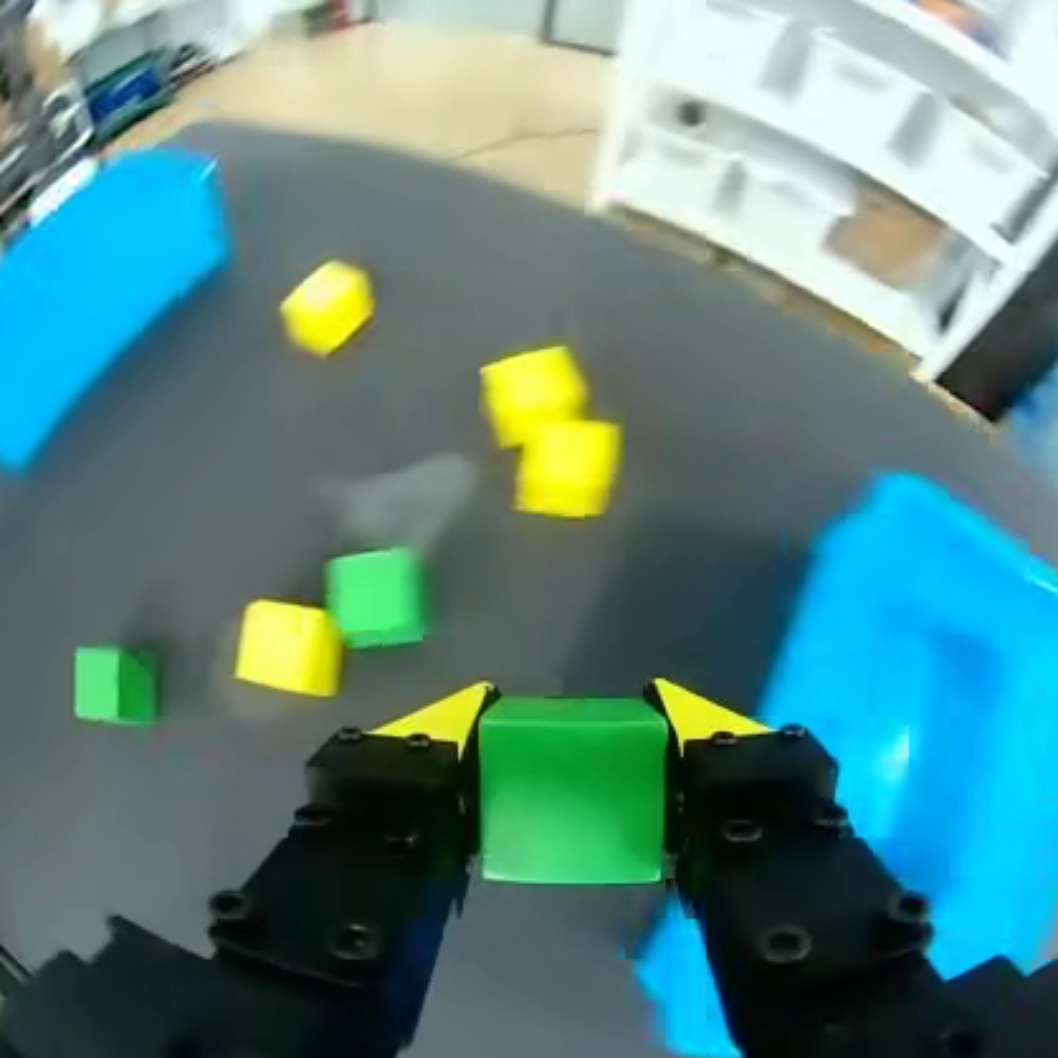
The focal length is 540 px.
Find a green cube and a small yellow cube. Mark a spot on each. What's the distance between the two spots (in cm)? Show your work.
Green cube: pixel (570, 768), depth ≈ 8.5 cm
Small yellow cube: pixel (532, 388), depth ≈ 23.2 cm
Gap in the image plane ≈ 9.7 cm
Depth gap = 23.2 - 8.5 = 14.7 cm
Distance = √(gap in the image plane² + depth gap²) = √(9.7² + 14.7²) = 17.6 cm
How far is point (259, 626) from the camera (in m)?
0.17
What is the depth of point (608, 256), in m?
0.33
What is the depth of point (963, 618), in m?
0.23
